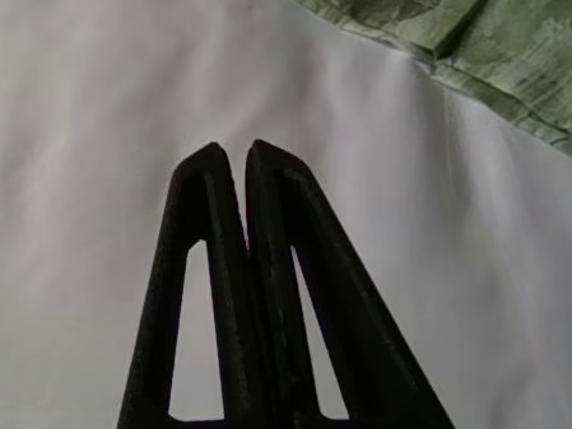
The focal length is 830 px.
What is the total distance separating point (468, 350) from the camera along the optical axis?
12.61 inches

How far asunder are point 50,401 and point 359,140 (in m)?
0.180

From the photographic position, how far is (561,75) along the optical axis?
15.62 inches

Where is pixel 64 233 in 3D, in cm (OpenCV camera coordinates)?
(-9.0, 0.8, 32.6)

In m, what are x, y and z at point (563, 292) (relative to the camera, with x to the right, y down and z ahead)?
(0.106, 0.030, 0.340)

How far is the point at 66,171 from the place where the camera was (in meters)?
0.344

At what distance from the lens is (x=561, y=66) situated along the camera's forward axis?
40.0 centimetres

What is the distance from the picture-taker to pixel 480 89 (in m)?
0.401

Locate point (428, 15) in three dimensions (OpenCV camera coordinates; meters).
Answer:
(0.068, -0.098, 0.421)

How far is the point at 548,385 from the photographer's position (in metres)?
0.319

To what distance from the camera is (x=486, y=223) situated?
35.8 cm

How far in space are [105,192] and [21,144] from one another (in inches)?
1.82

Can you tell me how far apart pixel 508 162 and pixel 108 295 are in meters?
0.185

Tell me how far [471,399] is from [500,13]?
0.202 m

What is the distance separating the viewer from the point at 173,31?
0.408 meters

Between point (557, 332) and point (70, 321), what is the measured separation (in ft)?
0.604

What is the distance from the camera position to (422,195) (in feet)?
1.193

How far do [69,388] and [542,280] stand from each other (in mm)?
188
